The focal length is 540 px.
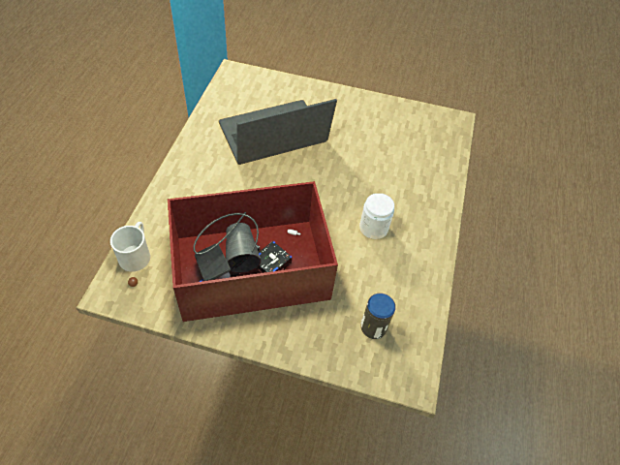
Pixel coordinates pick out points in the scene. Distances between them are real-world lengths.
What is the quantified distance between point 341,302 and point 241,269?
0.27m

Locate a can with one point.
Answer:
[378,316]

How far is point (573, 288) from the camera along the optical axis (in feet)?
8.26

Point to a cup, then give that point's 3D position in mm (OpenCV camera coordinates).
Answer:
(241,246), at (-169, 35, 1324)

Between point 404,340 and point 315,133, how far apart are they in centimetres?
68.9

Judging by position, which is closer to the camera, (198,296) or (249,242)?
(198,296)

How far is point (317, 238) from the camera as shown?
1439 millimetres

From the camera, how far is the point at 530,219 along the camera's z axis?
2741 millimetres

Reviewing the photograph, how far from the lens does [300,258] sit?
57.33 inches

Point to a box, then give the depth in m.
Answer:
(273, 259), 1.411 m

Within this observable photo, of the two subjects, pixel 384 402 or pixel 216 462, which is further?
pixel 216 462

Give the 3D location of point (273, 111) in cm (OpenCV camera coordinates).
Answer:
(-12.1, -39.9, 177.5)

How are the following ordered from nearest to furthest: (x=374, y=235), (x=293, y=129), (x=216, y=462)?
(x=374, y=235)
(x=293, y=129)
(x=216, y=462)

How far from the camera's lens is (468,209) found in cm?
275.3

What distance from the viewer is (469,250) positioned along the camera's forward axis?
260.5 cm

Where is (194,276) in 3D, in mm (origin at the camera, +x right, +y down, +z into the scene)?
(-305, 116, 1401)

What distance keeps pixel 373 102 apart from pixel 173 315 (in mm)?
1002

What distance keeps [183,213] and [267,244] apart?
245 mm

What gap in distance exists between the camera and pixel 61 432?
1990 millimetres

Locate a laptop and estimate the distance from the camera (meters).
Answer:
(278,129), 1.563 meters

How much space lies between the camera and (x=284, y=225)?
1.52m
